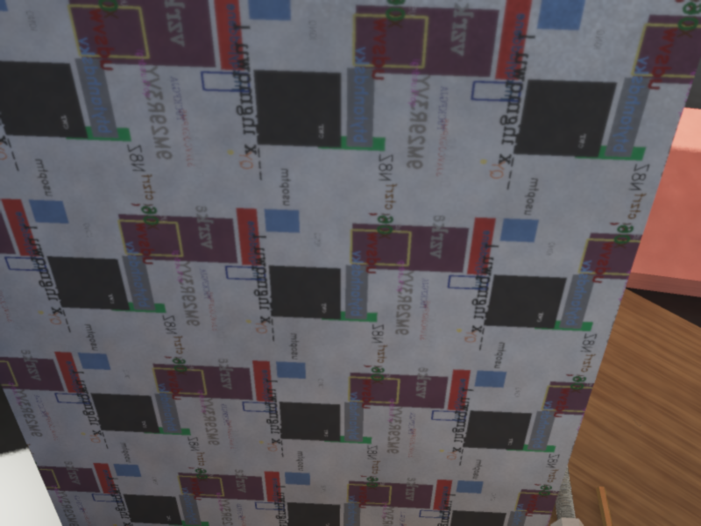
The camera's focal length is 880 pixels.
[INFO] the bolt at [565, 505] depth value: 38cm
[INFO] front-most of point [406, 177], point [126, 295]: Point [406, 177]
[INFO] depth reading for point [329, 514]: 34cm
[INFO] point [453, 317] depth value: 26cm
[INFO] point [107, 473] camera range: 33cm
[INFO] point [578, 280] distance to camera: 25cm
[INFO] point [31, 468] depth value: 40cm
